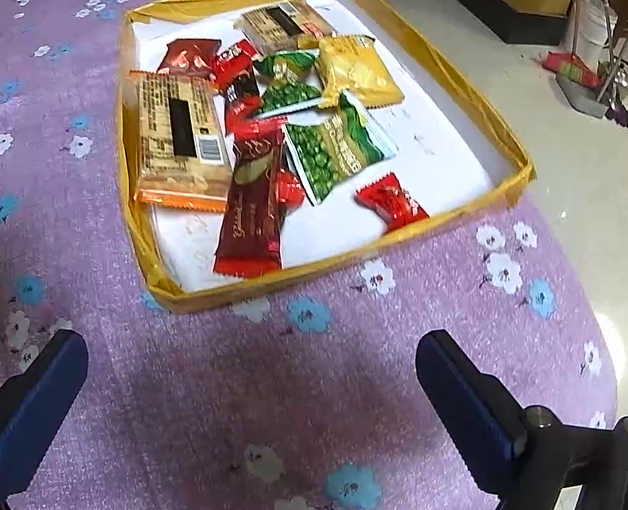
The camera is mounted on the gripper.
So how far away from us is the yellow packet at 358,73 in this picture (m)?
Maybe 0.264 meters.
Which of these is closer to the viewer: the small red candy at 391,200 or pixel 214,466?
Going with pixel 214,466.
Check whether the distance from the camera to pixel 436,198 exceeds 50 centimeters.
No.
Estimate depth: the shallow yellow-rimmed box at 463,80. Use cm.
Around 23.8 centimeters.
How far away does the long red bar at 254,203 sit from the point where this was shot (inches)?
It's about 8.2 inches away.
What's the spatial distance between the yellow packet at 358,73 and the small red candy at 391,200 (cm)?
Approximately 11.1 centimeters.
